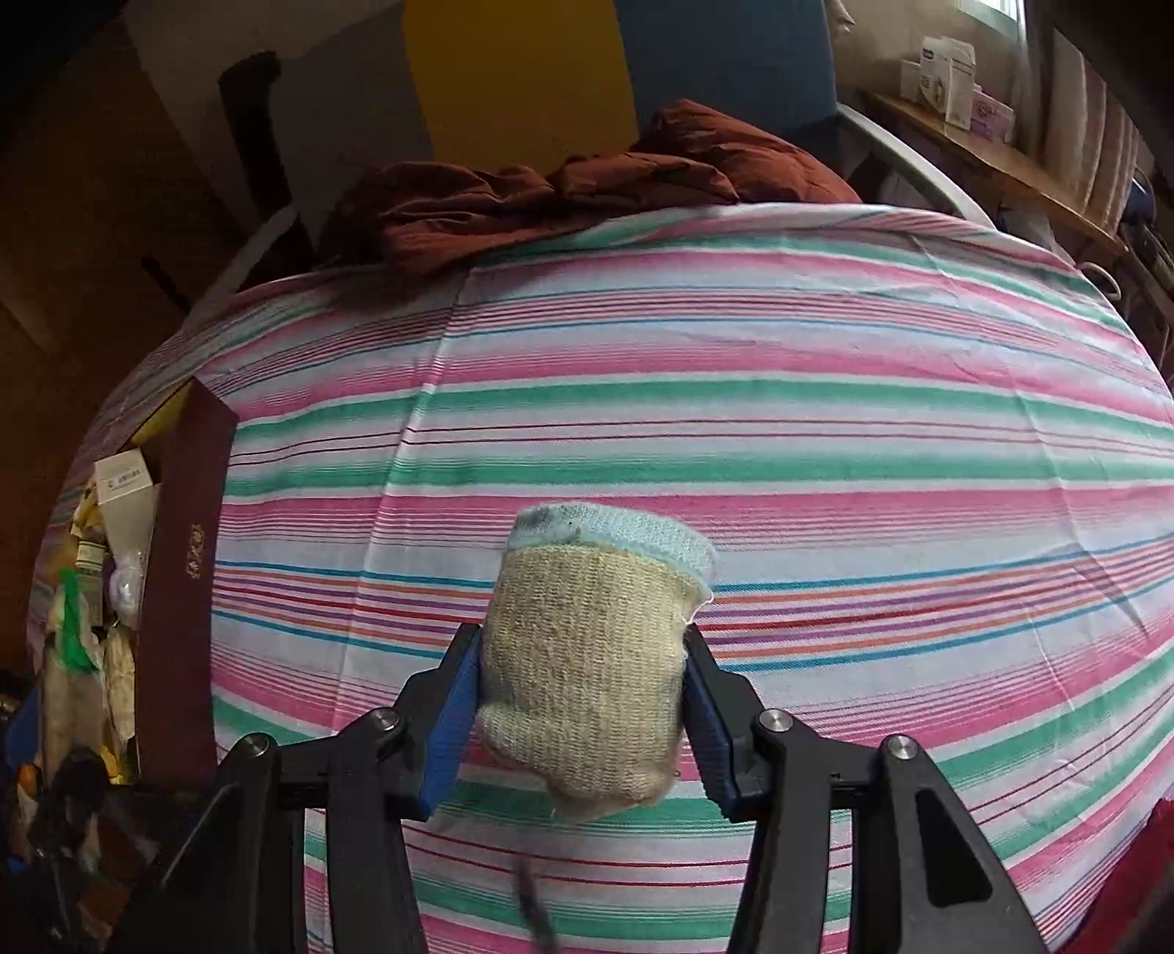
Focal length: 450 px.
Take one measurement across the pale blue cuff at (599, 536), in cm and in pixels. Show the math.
Real size ≈ 5.3 cm
Endpoints: (517, 517), (714, 564)
Size in pixels = √((714 - 517)² + (564 - 517)²) = 203 px
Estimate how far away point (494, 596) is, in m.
0.112
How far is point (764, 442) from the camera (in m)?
0.186
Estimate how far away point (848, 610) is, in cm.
14.7
